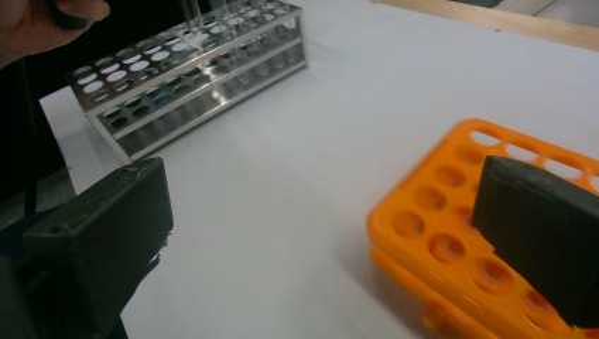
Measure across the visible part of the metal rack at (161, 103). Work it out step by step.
Real span ≈ 24.1 cm
Edge pixels: (91, 121), (302, 29)
Span in pixels = sqrt((302 - 91)^2 + (121 - 29)^2) = 230 px
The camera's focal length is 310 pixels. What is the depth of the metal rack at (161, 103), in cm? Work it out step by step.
Distance = focal length * real span / span in pixels = 310 * 24.1 / 230 = 32.5 cm
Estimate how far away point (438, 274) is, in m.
0.150
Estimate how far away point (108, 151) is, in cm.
33.9
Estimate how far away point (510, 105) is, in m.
0.291
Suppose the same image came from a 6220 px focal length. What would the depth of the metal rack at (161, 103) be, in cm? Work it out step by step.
Distance = focal length * real span / span in pixels = 6220 * 24.1 / 230 = 651.7 cm
